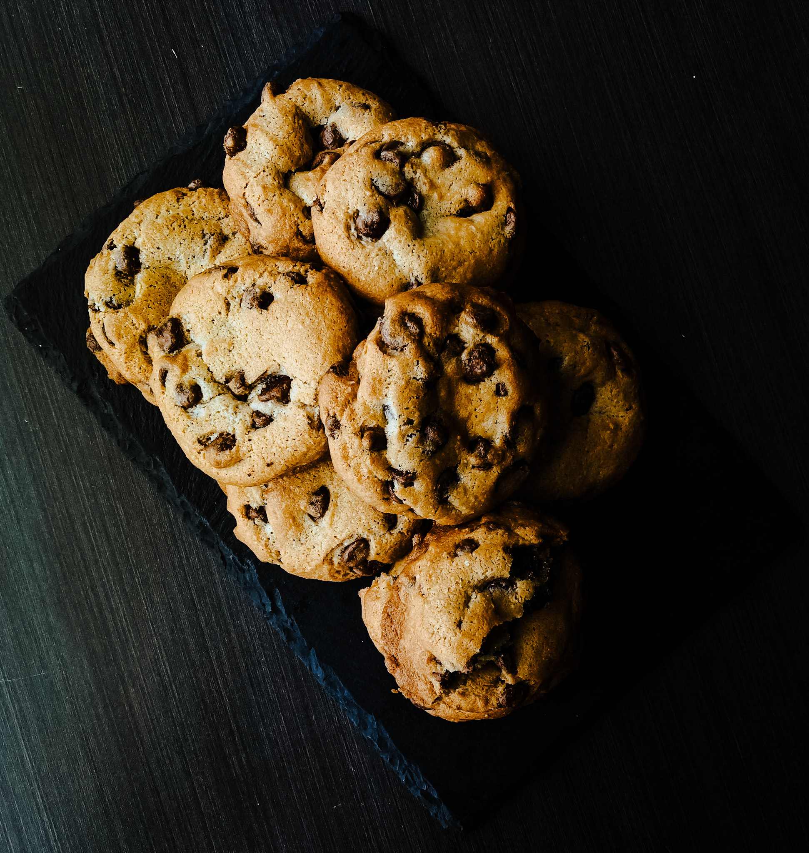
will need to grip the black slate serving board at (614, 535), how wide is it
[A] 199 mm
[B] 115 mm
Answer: A
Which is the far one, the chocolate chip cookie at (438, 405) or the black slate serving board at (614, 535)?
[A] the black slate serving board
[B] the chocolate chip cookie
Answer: A
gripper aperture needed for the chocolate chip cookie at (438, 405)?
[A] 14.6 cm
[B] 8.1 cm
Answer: B
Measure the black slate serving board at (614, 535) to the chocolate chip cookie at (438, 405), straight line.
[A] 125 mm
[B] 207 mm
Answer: A
